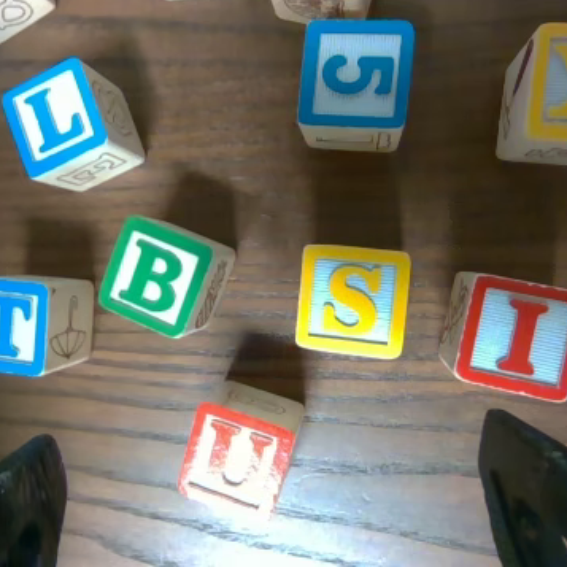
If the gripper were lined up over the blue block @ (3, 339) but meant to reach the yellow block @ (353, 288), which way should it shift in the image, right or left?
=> right
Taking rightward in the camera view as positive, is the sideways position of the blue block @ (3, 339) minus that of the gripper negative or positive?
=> negative
